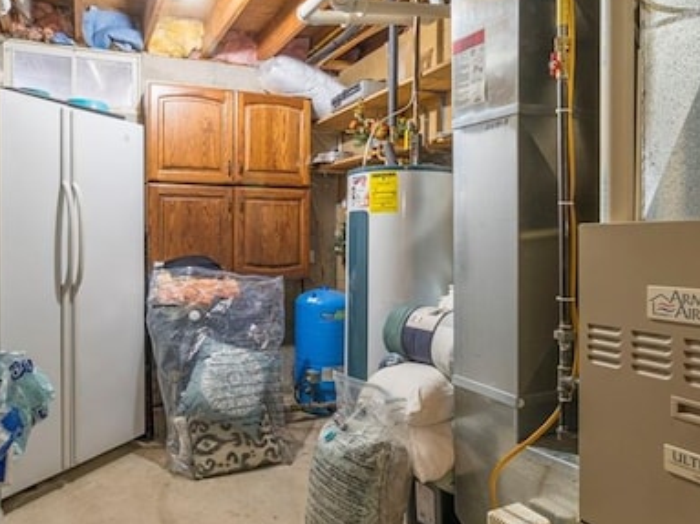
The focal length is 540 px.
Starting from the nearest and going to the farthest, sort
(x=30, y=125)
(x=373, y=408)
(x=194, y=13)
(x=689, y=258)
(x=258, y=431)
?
(x=689, y=258)
(x=373, y=408)
(x=30, y=125)
(x=258, y=431)
(x=194, y=13)

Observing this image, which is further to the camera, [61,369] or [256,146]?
[256,146]

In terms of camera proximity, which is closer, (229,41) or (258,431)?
(258,431)

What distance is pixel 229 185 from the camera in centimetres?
349

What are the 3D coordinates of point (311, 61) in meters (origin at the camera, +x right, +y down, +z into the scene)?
(-0.29, -1.45, 3.84)

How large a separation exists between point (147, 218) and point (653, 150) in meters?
2.68

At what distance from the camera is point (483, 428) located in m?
1.72

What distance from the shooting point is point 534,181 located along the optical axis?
1629 mm

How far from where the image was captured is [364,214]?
2523 mm

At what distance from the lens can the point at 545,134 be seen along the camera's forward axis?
1641mm

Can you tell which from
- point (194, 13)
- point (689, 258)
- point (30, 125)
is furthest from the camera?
point (194, 13)

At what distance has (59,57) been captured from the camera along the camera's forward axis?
10.6ft

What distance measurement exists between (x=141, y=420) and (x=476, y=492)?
2020mm

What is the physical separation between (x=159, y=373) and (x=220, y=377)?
14.8 inches

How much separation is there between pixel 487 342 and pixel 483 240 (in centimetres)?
31

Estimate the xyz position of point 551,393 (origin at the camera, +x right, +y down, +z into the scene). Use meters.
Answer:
(0.56, 0.37, 1.65)

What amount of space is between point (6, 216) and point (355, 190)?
1615mm

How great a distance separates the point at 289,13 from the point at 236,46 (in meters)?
0.59

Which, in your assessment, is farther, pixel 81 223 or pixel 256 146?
pixel 256 146

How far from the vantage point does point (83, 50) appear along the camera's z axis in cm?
328

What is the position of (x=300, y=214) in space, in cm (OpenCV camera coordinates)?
(-36, -34, 377)

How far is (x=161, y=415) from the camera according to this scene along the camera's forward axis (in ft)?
10.5

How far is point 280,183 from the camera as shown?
3.67 metres
